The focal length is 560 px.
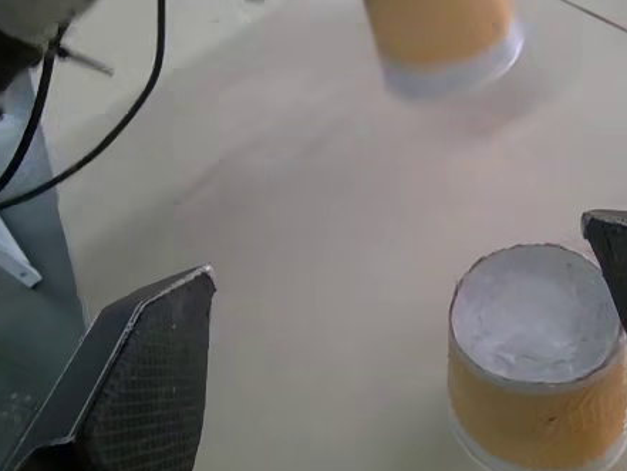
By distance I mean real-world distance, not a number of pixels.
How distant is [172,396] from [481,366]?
115mm

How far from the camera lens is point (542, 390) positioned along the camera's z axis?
162mm

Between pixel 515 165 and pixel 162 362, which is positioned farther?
pixel 515 165

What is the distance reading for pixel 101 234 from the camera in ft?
1.232

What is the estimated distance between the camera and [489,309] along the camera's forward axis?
0.181 meters

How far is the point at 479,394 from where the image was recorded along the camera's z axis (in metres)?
0.177

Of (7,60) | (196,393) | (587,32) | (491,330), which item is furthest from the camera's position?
(587,32)

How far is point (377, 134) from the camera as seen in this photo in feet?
1.218

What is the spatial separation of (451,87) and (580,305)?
0.503 feet

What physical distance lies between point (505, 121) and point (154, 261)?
0.775ft

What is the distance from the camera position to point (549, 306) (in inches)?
6.89

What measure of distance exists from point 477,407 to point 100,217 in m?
0.292

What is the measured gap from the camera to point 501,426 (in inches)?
7.04

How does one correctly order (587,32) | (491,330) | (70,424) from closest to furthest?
(70,424)
(491,330)
(587,32)

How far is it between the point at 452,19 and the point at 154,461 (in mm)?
245

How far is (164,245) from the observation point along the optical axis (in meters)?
0.357

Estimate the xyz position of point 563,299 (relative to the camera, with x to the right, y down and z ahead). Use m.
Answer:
(0.080, 0.020, 0.175)

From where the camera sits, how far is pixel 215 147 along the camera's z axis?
0.405m

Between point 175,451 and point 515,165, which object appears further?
point 515,165

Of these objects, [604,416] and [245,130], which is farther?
[245,130]

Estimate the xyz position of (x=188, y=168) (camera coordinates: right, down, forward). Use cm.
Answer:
(-8.7, -4.7, 39.7)

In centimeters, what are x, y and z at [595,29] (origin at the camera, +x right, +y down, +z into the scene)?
(20.0, -14.6, 38.2)
